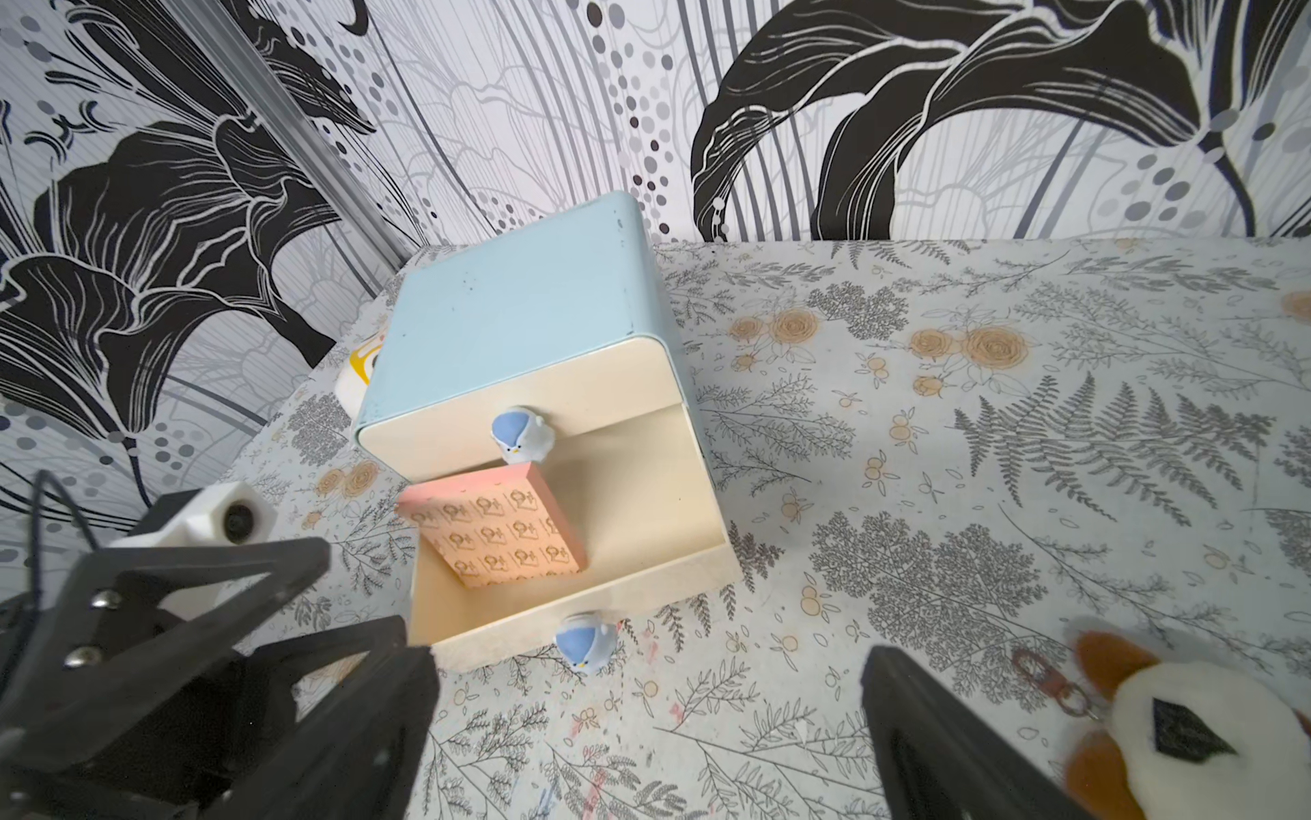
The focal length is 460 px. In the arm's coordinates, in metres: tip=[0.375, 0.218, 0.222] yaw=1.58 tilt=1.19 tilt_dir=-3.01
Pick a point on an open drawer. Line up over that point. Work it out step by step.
Open drawer: pixel (639, 511)
Going straight down, the gripper lands at: (761, 770)
Offset right in the picture ≈ -0.048 m
Offset up in the picture ≈ 0.114 m
Picture right, in the arm's axes = (cos(yaw), sin(yaw)) = (cos(1.58), sin(1.58)) = (-0.009, 1.000)
Picture up, in the arm's axes = (-sin(yaw), cos(yaw)) = (-1.000, -0.009)
Move = offset right * picture right + offset up * picture up = -0.048 * (-0.009, 1.000) + 0.114 * (-1.000, -0.009) = (-0.114, -0.049) m
New position = tip + move = (0.375, 0.218) + (-0.114, -0.049) = (0.261, 0.169) m
Distance to move = sqrt((-0.114)^2 + (-0.049)^2) = 0.124 m
Already lined up (within 0.02 m)? 0.124 >= 0.02, so no
